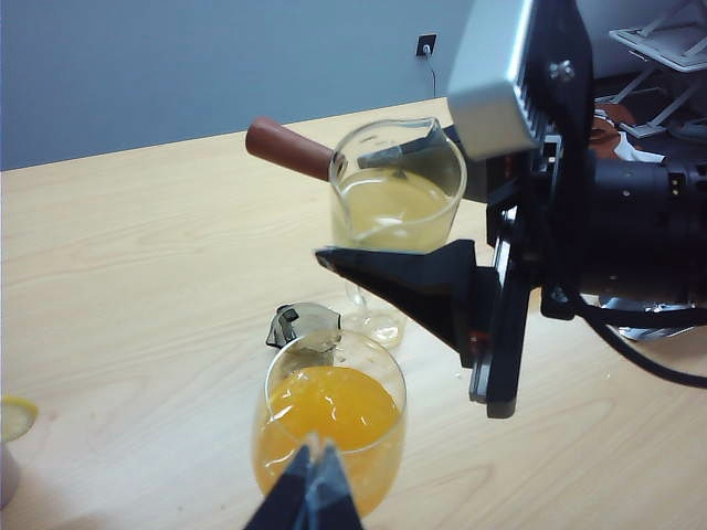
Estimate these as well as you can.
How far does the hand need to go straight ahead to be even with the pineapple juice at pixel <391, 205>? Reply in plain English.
Looks like 13.7 centimeters.
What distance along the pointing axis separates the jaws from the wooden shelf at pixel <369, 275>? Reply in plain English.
No wooden shelf in view, so I can't say.
